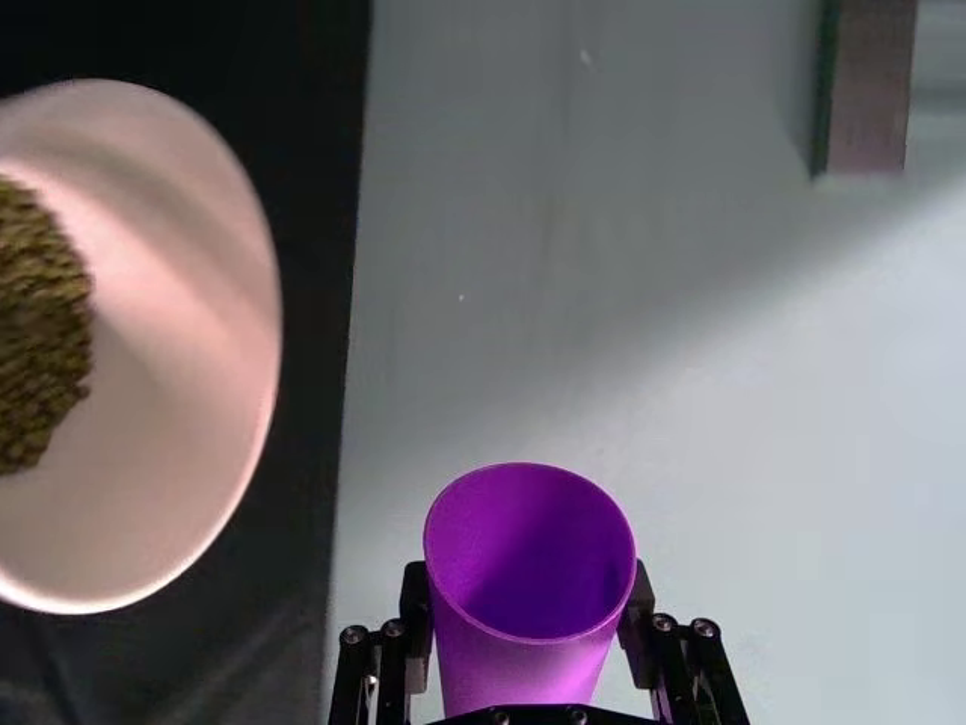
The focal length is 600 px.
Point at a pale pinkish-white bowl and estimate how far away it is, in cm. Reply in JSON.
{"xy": [139, 482], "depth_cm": 19.3}
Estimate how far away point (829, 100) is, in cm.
71.0
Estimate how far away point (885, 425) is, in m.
0.72
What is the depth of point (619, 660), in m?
0.77
